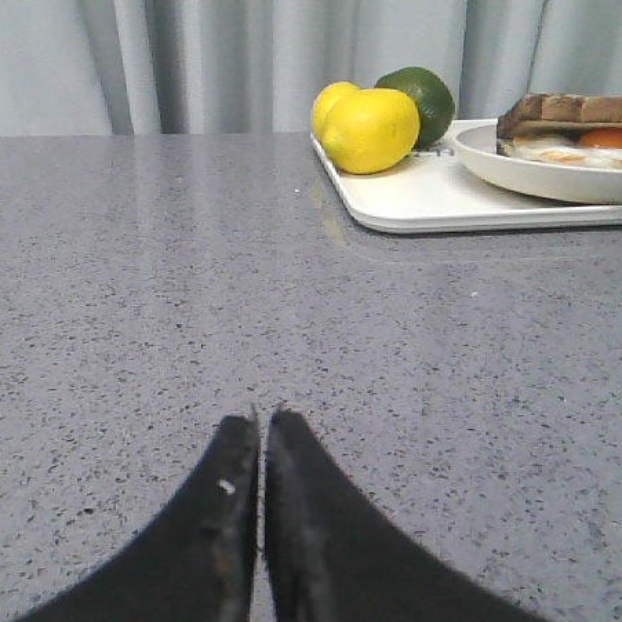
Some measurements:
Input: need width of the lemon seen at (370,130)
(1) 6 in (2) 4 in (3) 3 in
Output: (3)
